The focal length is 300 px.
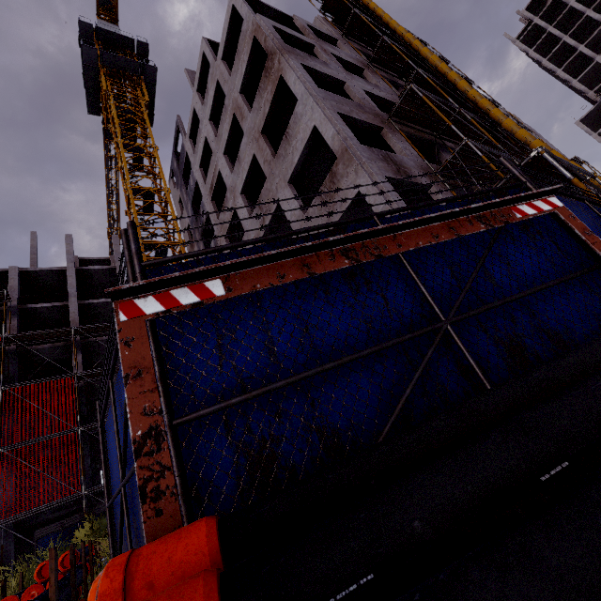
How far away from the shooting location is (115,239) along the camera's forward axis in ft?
106

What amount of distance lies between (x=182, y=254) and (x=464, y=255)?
7.76 feet

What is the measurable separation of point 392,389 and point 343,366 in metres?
0.35

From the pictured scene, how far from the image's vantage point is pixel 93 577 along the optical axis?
407cm

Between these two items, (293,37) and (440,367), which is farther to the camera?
(293,37)

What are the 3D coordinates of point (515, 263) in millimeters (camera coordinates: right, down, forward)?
(1961, -339, 2746)

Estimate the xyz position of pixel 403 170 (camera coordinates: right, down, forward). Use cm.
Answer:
(399, -505, 1167)

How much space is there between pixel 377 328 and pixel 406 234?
2.40 feet

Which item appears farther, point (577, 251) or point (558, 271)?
point (577, 251)

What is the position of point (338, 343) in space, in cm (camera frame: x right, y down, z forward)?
(27, 30, 212)

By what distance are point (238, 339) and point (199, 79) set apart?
93.6ft

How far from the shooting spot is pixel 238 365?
1943mm

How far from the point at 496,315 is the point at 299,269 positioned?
1687 mm

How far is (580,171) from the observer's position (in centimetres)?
786

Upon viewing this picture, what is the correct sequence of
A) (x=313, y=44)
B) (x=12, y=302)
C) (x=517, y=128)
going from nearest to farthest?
(x=517, y=128) < (x=313, y=44) < (x=12, y=302)

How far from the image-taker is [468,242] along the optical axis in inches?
109

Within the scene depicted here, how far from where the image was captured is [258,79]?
18.0m

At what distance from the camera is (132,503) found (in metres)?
2.96

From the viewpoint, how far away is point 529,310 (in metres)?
2.50

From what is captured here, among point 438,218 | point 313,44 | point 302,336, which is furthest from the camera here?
point 313,44

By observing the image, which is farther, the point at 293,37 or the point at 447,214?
the point at 293,37

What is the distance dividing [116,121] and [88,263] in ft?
74.6

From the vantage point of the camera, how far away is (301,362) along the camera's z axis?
2010 millimetres
